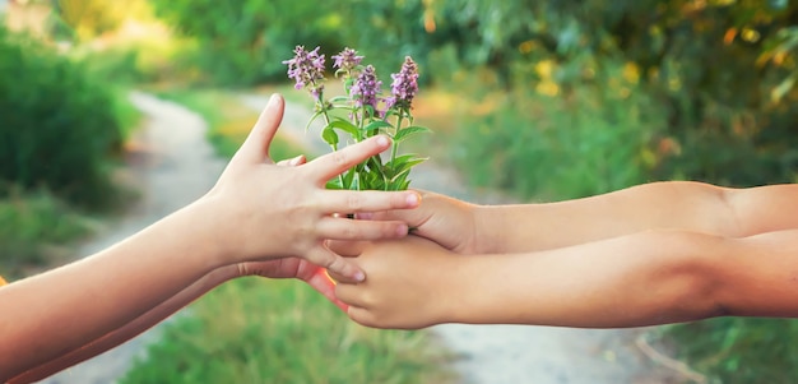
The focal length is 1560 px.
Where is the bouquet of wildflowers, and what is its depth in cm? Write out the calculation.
Position in the image: (362, 114)
Opposite edges: (318, 47), (407, 186)
Size in pixels = sqrt((407 - 318)^2 + (186 - 47)^2) = 165 px
Actual size: about 11.0 cm
Distance = focal length * actual size / size in pixels = 1560 * 11.0 / 165 = 104.0 cm
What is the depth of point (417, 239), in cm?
107.1
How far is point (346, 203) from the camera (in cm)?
100.1
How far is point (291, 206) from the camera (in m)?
1.012
